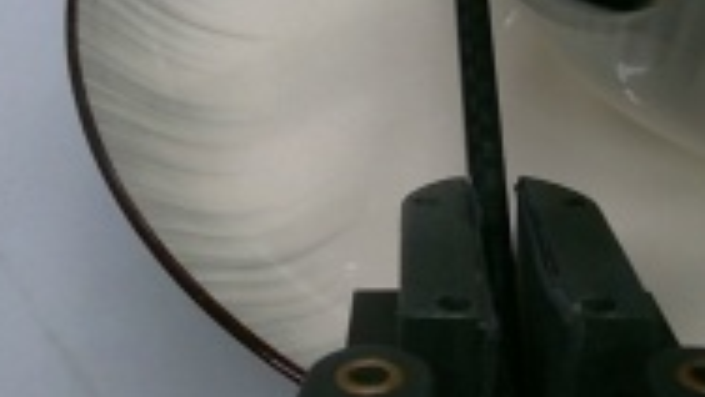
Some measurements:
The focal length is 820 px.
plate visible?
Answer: Yes.
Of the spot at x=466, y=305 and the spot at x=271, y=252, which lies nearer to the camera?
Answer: The spot at x=466, y=305.
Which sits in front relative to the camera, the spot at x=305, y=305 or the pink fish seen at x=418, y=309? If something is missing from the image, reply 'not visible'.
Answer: not visible
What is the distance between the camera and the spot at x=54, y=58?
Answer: 168 millimetres.
